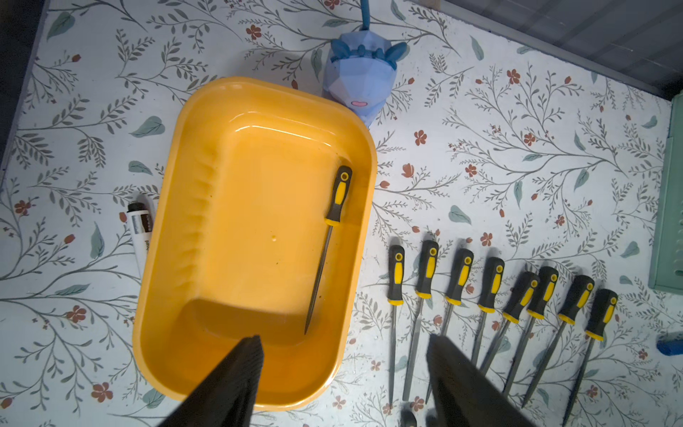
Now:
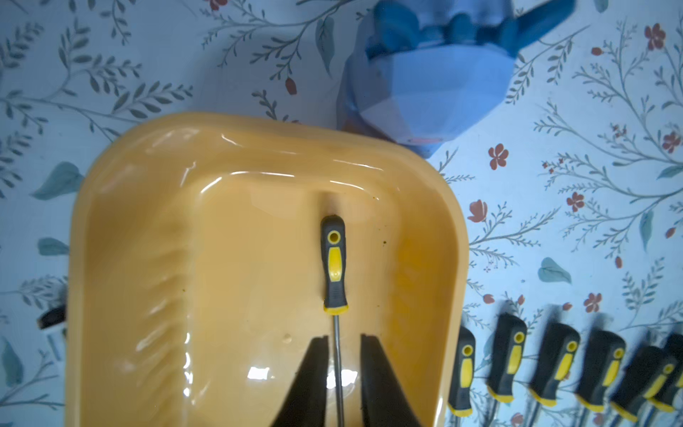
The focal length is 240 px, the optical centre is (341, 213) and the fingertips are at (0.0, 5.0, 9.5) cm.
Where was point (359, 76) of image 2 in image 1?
[328, 72]
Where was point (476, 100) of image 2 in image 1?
[375, 82]
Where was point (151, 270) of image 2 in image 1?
[200, 173]
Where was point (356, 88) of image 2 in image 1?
[327, 78]
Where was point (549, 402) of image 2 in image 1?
[455, 302]
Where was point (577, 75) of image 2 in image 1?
[468, 94]
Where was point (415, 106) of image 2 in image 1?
[349, 82]
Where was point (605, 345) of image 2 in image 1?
[492, 265]
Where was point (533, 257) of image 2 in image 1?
[444, 204]
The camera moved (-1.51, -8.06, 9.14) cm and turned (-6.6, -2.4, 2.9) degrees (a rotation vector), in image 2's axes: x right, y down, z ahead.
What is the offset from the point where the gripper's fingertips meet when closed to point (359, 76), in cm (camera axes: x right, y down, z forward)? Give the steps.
Same point in image 1: (328, 72)
Lens distortion: small, but non-square pixels can throw off triangulation
Depth by eye ≈ 8.4 cm
Right of the camera ≈ 0.6 cm
Down from the camera ≈ -4.5 cm
Offset = (right, down, depth) − fingertips = (0.6, -4.5, 8.4) − (0.0, 5.0, 9.5) = (0.6, -9.5, -1.1) cm
Is that point where the fingertips would close? no
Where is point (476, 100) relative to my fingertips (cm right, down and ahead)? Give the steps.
Same point in image 1: (375, 82)
Lens distortion: small
With the camera's turn undone = (375, 82) rotated by (6.6, 2.4, -2.9) degrees = (380, 40)
Parallax in x = 380 − 476 = -96 px
Pixels from centre = 380 − 341 = 39 px
Depth = (focal length × move right − pixels from centre × move ahead) ÷ parallax = (240 × (-1.51) − 39 × 9.14) ÷ (-96) = (-362.4 − 356.46) ÷ (-96) = -718.86 ÷ (-96) = 7.5 cm
Right of the camera ≈ 4.2 cm
Down from the camera ≈ -3.3 cm
Offset = (right, down, depth) − fingertips = (4.2, -3.3, 7.5) − (0.0, 5.0, 9.5) = (4.2, -8.3, -2.0) cm
Is that point where the fingertips would close? no
